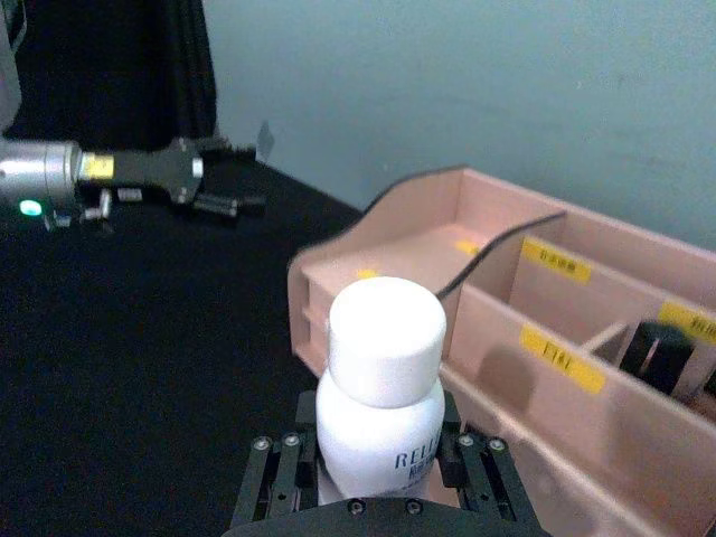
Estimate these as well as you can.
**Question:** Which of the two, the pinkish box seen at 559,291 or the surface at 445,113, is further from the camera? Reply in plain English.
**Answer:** The surface at 445,113.

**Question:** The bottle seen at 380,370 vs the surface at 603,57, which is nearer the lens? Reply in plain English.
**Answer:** Should be the bottle seen at 380,370.

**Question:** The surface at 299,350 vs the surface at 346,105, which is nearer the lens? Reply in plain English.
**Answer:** The surface at 299,350, by the look of it.

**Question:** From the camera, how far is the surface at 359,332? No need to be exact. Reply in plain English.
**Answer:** The camera is 115 millimetres from the surface at 359,332.

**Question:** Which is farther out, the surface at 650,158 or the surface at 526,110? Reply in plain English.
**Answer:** That would be the surface at 526,110.

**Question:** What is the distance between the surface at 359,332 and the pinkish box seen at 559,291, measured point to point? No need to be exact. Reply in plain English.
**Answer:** About 226 millimetres apart.

